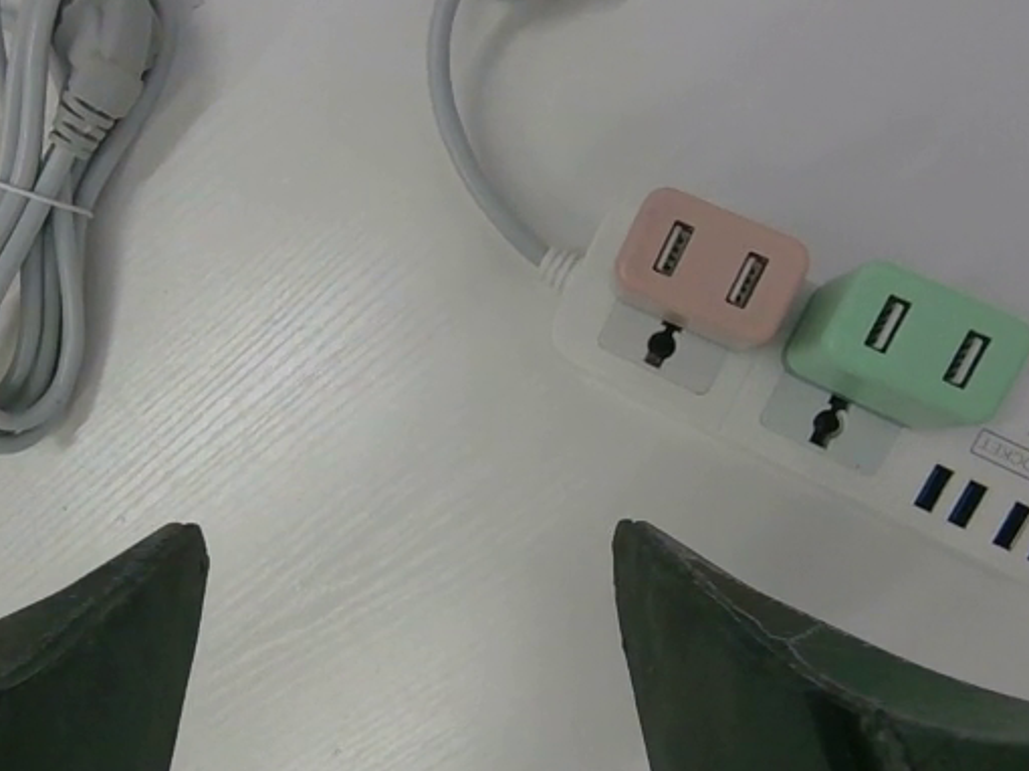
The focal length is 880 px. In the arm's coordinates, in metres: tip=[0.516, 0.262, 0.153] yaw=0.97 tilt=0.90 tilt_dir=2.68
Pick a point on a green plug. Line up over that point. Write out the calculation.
Green plug: at (906, 346)
Spot straight below the gripper: (480, 489)
Error right in the image ≈ 0.102 m
Error up in the image ≈ 0.037 m
Image right, in the arm's axes = (cos(yaw), sin(yaw)) = (cos(0.97), sin(0.97)) = (0.565, 0.825)
Image up, in the arm's axes = (-sin(yaw), cos(yaw)) = (-0.825, 0.565)
Move = error right · image right + error up · image up = 0.102 · (0.565, 0.825) + 0.037 · (-0.825, 0.565) = (0.027, 0.105) m
New position = tip + move = (0.516, 0.262) + (0.027, 0.105) = (0.543, 0.367) m
Distance to move = √(0.027² + 0.105²) = 0.108 m
Already lined up (within 0.02 m)? 0.108 ≥ 0.02, so no
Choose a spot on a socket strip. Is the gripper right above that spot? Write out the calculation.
Socket strip: at (1025, 487)
Spot straight below the gripper: (480, 489)
Error right in the image ≈ 0.148 m
Error up in the image ≈ 0.004 m
Image right, in the arm's axes = (cos(yaw), sin(yaw)) = (cos(0.97), sin(0.97)) = (0.565, 0.825)
Image up, in the arm's axes = (-sin(yaw), cos(yaw)) = (-0.825, 0.565)
Move = error right · image right + error up · image up = 0.148 · (0.565, 0.825) + 0.004 · (-0.825, 0.565) = (0.080, 0.124) m
New position = tip + move = (0.516, 0.262) + (0.080, 0.124) = (0.596, 0.386) m
Distance to move = √(0.080² + 0.124²) = 0.148 m
Lined up (within 0.02 m)? 0.148 ≥ 0.02, so no
